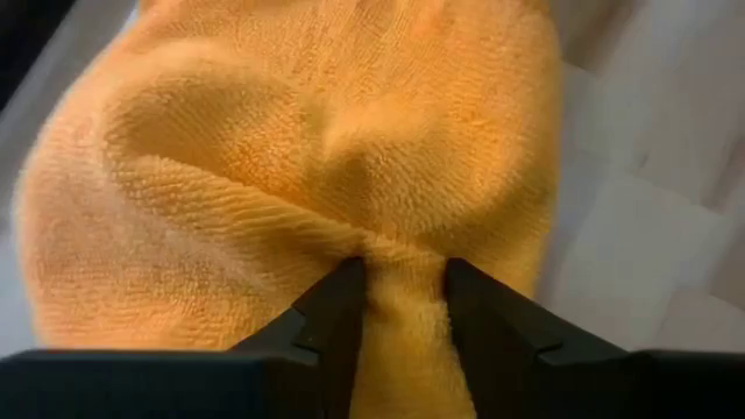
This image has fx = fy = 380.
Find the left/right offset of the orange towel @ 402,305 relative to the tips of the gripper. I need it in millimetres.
The left/right displacement of the orange towel @ 402,305 relative to the tool tip is 3 mm to the left.
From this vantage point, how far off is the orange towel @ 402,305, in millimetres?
The distance between the lens and the orange towel @ 402,305 is 99 mm.
